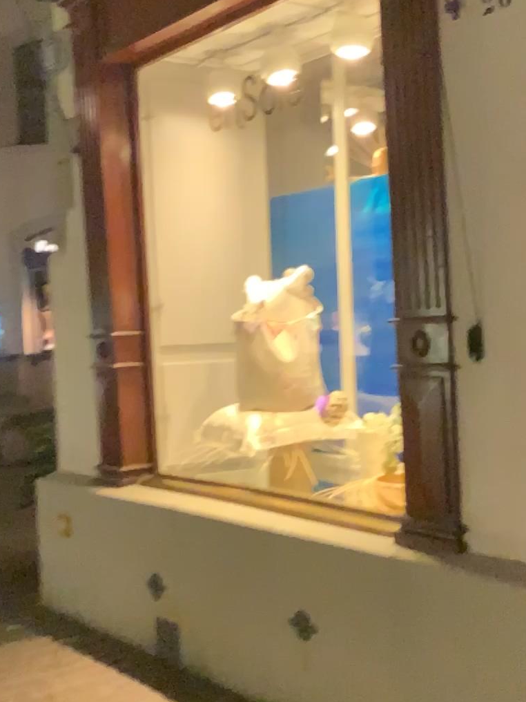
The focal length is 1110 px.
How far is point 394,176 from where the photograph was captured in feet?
11.8

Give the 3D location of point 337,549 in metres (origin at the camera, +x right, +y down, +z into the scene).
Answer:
(0.26, 0.68, 3.80)

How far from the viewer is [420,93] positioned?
140 inches

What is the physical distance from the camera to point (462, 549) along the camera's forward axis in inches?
136

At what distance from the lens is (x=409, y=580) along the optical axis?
350cm

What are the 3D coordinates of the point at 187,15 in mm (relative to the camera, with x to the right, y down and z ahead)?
(-326, -1452, 4830)

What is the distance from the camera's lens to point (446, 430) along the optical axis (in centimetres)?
362

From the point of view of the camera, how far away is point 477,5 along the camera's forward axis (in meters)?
3.26

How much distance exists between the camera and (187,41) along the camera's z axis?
4.93 metres

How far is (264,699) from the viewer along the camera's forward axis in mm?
4236

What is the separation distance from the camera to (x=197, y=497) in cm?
485
